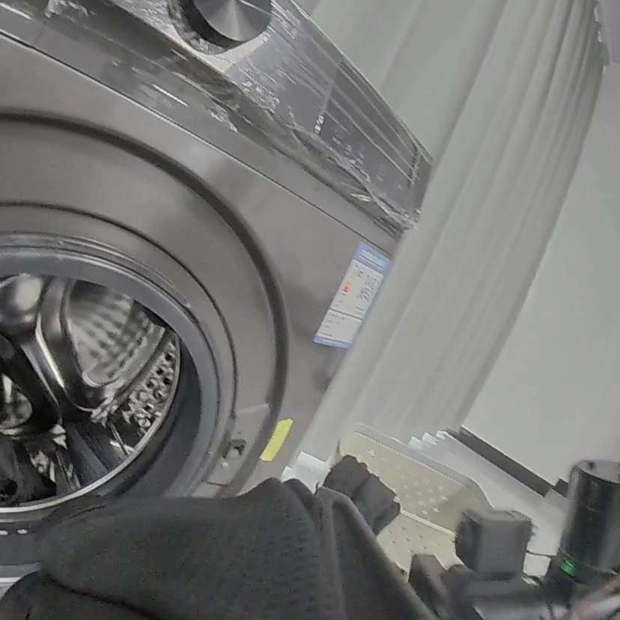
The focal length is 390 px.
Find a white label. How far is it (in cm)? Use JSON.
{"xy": [362, 282], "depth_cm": 40.7}
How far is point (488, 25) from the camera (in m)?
1.04
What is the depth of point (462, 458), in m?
2.07
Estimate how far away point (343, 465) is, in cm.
70.5
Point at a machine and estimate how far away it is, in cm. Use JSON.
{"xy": [47, 210], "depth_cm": 20.2}
